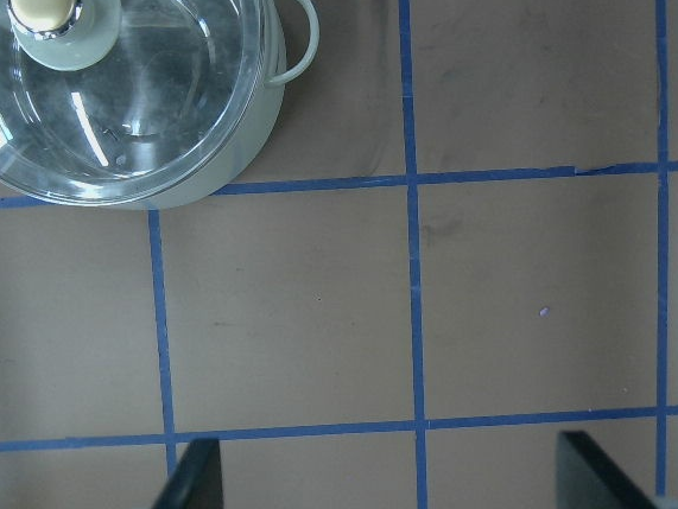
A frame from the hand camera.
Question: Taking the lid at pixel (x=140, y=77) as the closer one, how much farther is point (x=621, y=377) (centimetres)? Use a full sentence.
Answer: The difference in camera distance, point (x=621, y=377) minus the lid at pixel (x=140, y=77), is 7.9 centimetres.

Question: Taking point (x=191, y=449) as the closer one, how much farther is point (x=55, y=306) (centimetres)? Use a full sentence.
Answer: The difference in camera distance, point (x=55, y=306) minus point (x=191, y=449), is 38.8 centimetres.

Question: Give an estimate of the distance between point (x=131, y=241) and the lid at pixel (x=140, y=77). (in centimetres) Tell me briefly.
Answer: Straight-line distance, point (x=131, y=241) to the lid at pixel (x=140, y=77): 15.3 centimetres.

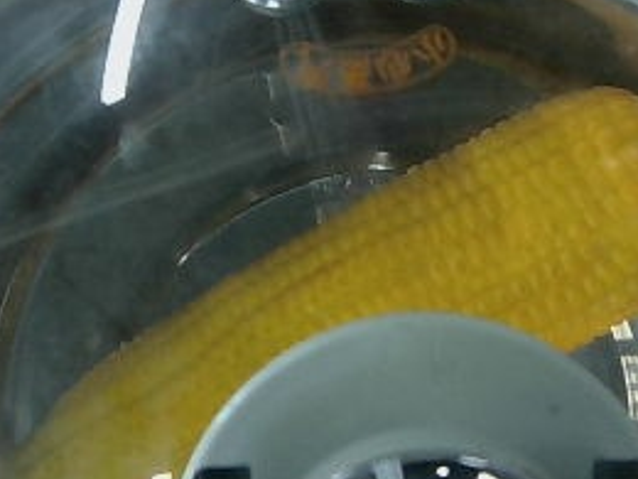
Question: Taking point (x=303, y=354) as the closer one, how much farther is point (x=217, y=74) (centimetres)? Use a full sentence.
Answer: The difference in camera distance, point (x=217, y=74) minus point (x=303, y=354), is 8.6 centimetres.

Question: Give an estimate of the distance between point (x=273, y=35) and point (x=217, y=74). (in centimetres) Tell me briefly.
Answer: Straight-line distance, point (x=273, y=35) to point (x=217, y=74): 1.5 centimetres.

